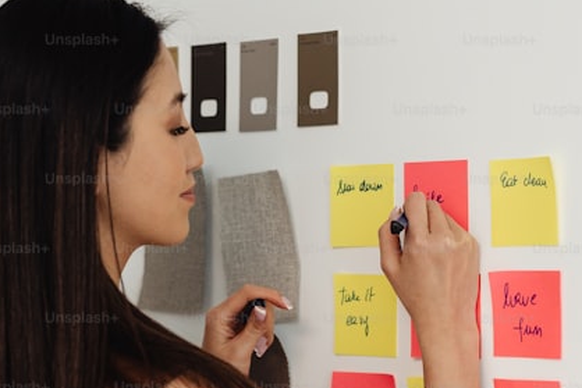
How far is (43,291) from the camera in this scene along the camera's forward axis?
107 cm

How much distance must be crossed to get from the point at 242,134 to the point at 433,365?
42 cm

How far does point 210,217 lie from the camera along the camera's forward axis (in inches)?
56.9

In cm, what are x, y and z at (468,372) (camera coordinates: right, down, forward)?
(19, 19, 117)

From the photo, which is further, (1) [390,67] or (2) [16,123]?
(1) [390,67]

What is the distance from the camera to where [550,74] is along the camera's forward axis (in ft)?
4.07

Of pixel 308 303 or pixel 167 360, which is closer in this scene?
pixel 167 360

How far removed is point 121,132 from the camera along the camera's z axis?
1128mm

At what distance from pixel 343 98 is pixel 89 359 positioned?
49 centimetres

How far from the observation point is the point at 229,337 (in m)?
1.33

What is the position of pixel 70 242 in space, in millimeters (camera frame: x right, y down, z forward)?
(-209, 47, 1073)

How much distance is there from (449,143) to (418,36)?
0.44ft

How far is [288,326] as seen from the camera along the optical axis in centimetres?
137

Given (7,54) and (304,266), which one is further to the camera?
(304,266)

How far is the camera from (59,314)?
1.06 m

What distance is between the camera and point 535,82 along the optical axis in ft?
4.10

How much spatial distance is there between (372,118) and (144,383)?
48cm

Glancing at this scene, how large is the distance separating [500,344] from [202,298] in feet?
1.35

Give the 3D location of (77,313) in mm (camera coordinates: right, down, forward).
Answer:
(-200, 113, 1053)

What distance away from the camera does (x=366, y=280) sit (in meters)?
1.32

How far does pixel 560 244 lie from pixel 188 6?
0.59 meters
